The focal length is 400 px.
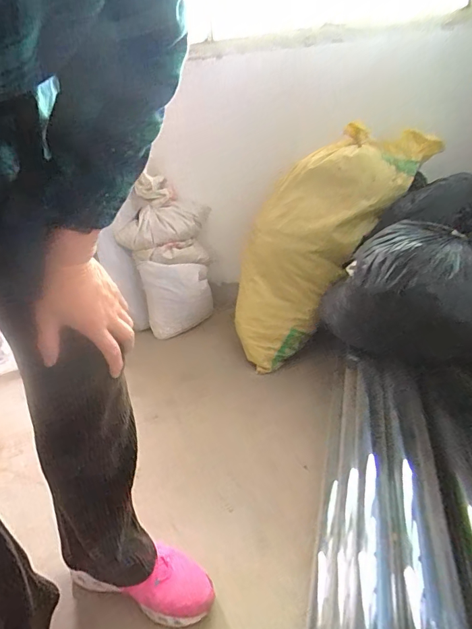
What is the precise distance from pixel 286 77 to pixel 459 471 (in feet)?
4.993

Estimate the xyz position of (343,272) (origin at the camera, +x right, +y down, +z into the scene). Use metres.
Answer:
(0.341, -0.133, 1.265)

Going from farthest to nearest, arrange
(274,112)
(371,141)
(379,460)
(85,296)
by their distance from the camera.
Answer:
(274,112)
(371,141)
(379,460)
(85,296)

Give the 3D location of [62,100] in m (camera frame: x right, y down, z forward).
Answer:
(-0.162, -0.199, 0.372)

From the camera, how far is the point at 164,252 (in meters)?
1.644

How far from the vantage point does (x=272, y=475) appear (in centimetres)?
94.4

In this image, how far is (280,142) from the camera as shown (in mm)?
1634

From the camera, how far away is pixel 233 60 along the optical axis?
1712 mm

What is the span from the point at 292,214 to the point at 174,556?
103.2cm

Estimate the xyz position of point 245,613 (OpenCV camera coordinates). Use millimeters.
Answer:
(16, 495, 660)

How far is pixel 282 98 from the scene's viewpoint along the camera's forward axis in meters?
1.619

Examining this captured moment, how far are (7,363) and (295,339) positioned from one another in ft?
3.682

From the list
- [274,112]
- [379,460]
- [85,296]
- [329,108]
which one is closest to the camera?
[85,296]

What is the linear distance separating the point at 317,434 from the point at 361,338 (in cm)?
27.5

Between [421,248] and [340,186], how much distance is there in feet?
1.384

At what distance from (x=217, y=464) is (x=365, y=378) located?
0.430 metres

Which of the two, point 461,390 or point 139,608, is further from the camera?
point 461,390

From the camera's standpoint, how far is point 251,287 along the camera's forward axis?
141.9 cm

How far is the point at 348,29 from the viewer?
4.719 ft

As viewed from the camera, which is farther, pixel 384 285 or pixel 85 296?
pixel 384 285

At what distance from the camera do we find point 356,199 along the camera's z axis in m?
1.226

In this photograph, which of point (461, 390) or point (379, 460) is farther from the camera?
point (461, 390)

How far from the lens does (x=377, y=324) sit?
0.975 m
